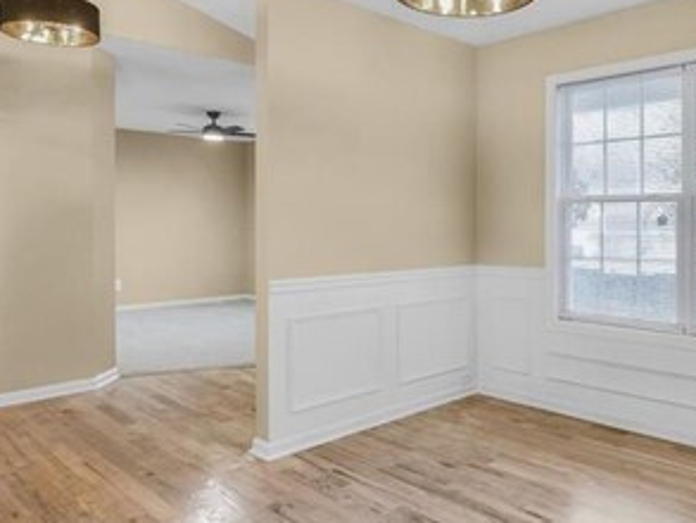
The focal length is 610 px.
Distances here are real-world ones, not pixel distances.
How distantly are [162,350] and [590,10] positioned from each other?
16.3 feet

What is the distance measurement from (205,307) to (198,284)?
2.19 ft

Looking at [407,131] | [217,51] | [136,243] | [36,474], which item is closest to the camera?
[36,474]

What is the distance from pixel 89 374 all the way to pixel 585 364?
3.71 metres

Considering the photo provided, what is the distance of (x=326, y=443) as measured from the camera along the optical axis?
147 inches

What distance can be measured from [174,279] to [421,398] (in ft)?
20.5

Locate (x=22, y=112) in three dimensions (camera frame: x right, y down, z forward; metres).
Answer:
(-2.27, -1.08, 4.64)

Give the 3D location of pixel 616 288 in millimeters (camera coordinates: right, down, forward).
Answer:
(1753, 171, 3784)

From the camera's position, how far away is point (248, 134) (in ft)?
28.2

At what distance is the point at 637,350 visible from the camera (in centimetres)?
361

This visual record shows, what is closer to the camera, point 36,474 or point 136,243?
point 36,474

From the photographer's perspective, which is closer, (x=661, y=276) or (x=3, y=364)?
(x=661, y=276)

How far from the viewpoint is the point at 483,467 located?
3.26 meters

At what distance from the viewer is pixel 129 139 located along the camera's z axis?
9.26 m

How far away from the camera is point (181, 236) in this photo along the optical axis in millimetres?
9732

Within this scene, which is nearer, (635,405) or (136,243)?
(635,405)

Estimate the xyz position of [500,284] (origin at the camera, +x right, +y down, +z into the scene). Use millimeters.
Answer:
(1154, 156, 4455)

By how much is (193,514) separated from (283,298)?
1.16m

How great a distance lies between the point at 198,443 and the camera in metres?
3.81

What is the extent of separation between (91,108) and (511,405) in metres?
3.87

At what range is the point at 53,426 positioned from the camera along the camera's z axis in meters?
4.22

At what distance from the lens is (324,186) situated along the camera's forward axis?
3.72 metres

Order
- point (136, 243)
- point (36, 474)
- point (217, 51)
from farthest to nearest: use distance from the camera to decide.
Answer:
point (136, 243)
point (217, 51)
point (36, 474)
